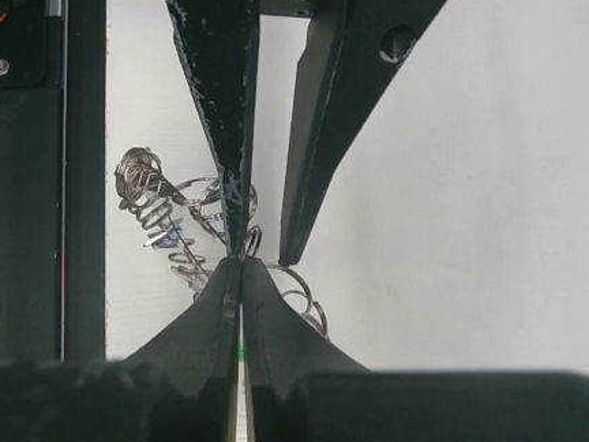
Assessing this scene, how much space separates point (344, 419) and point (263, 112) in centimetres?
42.5

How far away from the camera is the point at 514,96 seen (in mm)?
475

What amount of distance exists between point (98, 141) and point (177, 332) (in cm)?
37.0

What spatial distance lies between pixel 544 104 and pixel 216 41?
1.442 ft

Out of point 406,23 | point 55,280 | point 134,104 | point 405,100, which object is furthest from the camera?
point 405,100

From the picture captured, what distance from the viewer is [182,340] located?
0.289ft

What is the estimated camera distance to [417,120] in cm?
46.0

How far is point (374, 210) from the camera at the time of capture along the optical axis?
17.48 inches

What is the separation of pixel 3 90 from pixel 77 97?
2.31 inches

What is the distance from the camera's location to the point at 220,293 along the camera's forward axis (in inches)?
4.42

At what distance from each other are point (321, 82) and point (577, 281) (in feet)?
1.358

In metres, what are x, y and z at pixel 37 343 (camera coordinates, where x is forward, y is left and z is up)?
(0.391, 0.196, -0.093)

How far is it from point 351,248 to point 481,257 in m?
0.109

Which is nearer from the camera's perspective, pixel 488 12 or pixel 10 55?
pixel 10 55

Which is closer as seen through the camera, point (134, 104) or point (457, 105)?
point (134, 104)

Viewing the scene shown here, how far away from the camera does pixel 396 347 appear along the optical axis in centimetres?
43.2

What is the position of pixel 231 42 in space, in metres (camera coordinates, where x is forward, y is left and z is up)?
(0.111, 0.013, 0.038)

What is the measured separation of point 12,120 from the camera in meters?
0.410

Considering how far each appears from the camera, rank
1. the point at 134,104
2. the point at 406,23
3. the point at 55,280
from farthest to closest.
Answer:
the point at 134,104
the point at 55,280
the point at 406,23

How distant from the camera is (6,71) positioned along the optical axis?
1.346 ft

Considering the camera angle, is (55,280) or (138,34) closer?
(55,280)

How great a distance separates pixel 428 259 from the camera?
0.445 metres

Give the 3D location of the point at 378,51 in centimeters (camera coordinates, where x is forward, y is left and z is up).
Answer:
(11.6, -1.8, 3.7)
